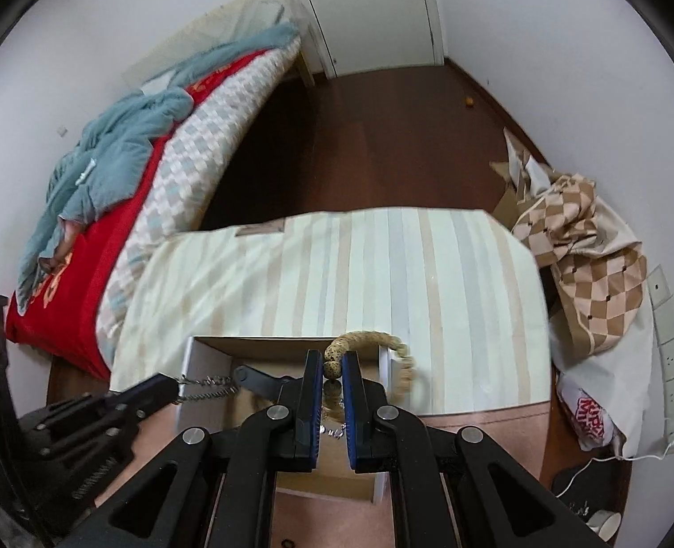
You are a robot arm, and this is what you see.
From the viewpoint of this photo, the striped cover seen at (378, 271) is 11.6 inches away.
Comparing how far the bed seen at (125, 163) and point (377, 162) are from the camera, the nearer is the bed seen at (125, 163).
Checking point (322, 179) against point (308, 480), the one with less depth is point (308, 480).
